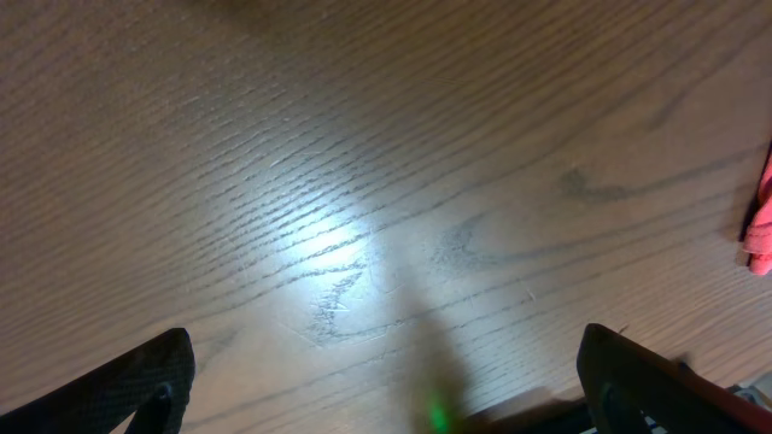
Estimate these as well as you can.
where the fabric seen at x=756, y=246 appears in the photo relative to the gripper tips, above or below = above
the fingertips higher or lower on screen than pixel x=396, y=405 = higher
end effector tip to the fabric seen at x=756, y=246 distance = 28.1 cm
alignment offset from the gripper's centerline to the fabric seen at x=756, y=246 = 23.6 cm to the right / 4.9 cm down
